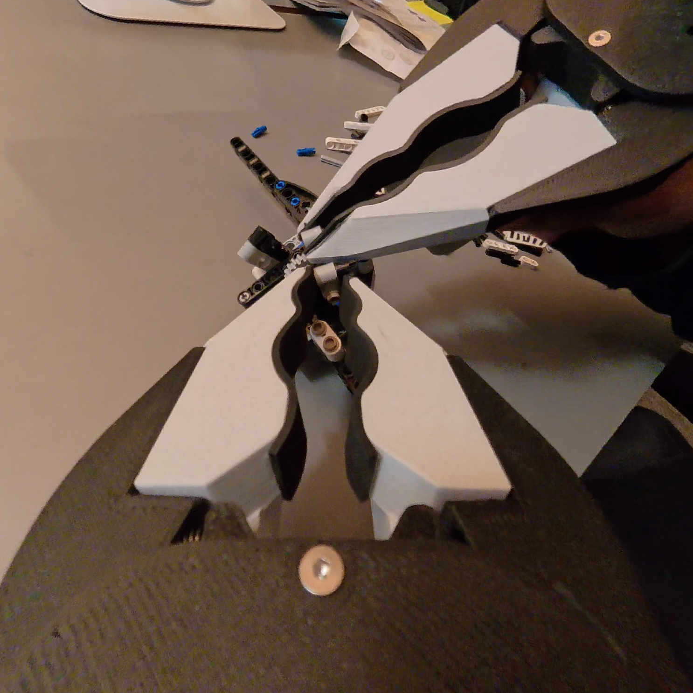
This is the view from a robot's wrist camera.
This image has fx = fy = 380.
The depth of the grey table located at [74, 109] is 24.1 centimetres.
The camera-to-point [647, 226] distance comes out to 17.5 centimetres.
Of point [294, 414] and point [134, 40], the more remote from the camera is point [134, 40].
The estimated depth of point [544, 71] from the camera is 13.1 centimetres.
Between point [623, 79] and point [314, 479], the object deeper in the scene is point [314, 479].
